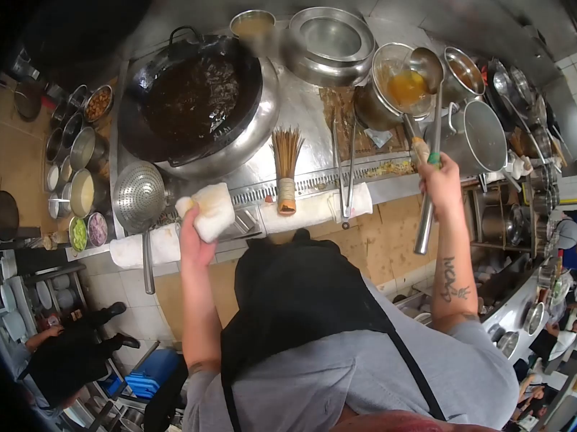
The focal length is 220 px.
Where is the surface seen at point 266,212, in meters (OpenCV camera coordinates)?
(-0.064, -0.010, 0.640)

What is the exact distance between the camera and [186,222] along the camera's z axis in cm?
40.9

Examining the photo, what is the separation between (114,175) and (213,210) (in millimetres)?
545

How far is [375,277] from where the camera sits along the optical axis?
1427 mm

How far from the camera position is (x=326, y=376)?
18.1cm

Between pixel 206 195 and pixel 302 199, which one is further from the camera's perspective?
pixel 302 199

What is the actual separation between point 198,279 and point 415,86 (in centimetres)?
78.4

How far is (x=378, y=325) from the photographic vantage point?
24.4cm

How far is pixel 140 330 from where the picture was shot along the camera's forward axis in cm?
121.5

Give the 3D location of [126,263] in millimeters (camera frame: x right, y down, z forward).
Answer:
(-545, 156, 583)

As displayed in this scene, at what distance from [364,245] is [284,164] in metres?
0.986

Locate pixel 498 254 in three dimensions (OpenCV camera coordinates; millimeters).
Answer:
(1857, 357, 1285)

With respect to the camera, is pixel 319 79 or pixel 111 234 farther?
pixel 319 79

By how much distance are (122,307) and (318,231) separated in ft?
5.104

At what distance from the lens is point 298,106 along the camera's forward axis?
71.7 cm

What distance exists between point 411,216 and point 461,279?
1361 millimetres

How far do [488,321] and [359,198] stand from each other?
2.947ft

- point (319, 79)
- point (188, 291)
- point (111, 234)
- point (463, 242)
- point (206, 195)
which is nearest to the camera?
point (463, 242)

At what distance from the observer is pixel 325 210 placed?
661mm

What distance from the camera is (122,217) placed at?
60.9 cm

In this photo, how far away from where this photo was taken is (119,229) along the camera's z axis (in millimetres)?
604

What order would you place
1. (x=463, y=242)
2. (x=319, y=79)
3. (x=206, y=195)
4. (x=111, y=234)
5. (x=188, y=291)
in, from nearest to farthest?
(x=463, y=242) < (x=188, y=291) < (x=206, y=195) < (x=111, y=234) < (x=319, y=79)

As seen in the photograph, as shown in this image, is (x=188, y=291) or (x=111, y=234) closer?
(x=188, y=291)
